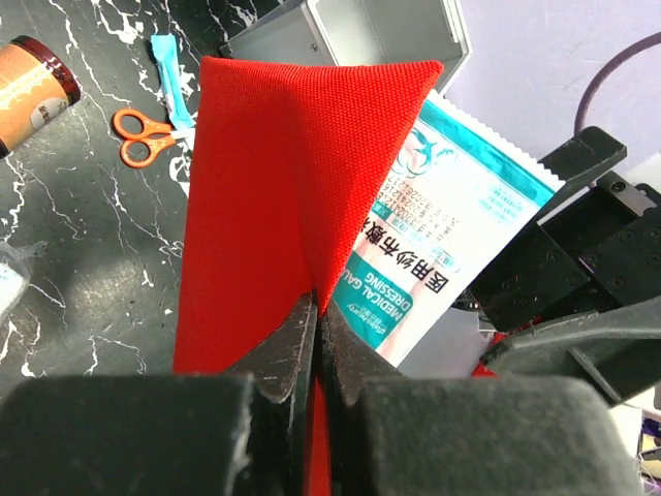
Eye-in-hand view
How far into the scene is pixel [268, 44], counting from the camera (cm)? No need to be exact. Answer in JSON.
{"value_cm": 34}
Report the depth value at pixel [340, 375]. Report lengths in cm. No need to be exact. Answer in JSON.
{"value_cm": 8}
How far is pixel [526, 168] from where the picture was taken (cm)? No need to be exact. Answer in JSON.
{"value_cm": 15}
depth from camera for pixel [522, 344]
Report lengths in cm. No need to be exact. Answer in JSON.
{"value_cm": 13}
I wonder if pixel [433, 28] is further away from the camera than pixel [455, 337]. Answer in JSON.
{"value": false}
